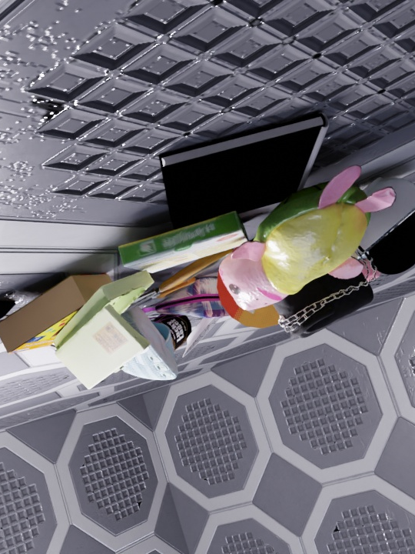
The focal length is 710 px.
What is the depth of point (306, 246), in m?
0.736
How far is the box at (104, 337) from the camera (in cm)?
86.2
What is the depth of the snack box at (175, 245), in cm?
82.1
